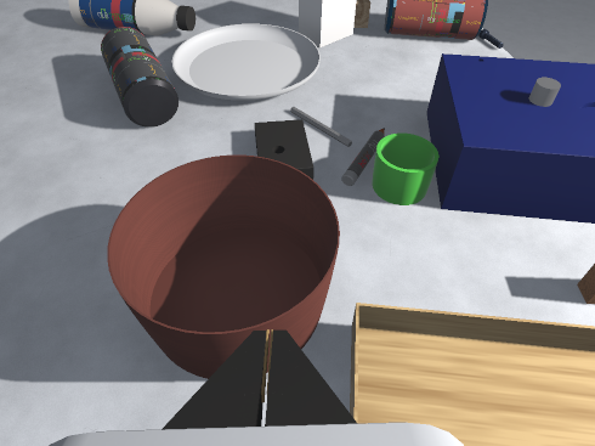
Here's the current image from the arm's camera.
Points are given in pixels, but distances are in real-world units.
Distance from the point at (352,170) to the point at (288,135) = 3 inches
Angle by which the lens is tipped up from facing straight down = 41 deg
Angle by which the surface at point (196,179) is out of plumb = 4 deg
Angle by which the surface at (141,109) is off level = 90 deg
